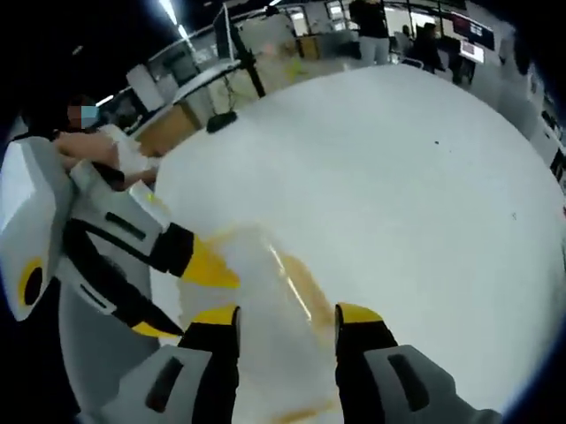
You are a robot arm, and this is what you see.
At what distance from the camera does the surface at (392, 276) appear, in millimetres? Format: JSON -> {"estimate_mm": 176}
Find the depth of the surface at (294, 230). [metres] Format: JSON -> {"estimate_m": 0.240}
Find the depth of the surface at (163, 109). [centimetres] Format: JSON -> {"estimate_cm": 133.7}
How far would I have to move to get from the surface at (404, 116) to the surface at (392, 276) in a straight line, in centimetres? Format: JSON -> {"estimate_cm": 36.5}
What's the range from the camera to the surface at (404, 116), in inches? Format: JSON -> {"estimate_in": 12.6}
